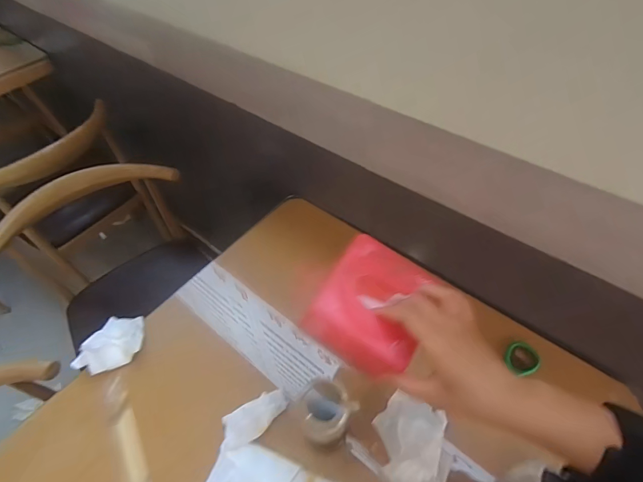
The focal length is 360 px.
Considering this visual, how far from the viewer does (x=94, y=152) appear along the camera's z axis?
1202 millimetres

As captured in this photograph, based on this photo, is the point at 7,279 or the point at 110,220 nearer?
the point at 7,279

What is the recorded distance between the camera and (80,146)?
1.075m

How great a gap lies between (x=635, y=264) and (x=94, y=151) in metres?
1.400

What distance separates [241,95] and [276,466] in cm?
63.2

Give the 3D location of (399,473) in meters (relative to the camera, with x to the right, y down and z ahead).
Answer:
(0.100, 0.300, 0.468)

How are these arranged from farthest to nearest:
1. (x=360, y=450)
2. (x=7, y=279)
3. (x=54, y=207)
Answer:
(x=7, y=279) > (x=54, y=207) > (x=360, y=450)

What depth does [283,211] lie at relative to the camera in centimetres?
74.1

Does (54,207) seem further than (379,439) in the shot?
Yes

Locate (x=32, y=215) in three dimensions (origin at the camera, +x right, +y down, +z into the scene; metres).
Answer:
(-0.637, -0.057, 0.802)

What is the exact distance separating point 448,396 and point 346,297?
0.417 feet

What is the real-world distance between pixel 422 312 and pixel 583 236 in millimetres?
251

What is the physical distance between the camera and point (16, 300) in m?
1.373

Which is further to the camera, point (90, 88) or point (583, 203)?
point (90, 88)

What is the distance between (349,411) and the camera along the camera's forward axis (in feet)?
1.339

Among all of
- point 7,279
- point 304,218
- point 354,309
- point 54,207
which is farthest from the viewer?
point 7,279

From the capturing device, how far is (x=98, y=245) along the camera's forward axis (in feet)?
5.181

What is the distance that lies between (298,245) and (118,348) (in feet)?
1.169

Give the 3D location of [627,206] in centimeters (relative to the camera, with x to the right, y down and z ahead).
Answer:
(31.7, -3.6, 37.7)

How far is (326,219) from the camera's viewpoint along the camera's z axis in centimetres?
73.6

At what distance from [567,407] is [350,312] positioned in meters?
0.190

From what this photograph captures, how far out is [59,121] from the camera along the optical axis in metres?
1.436

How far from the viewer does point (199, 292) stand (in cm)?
157.7
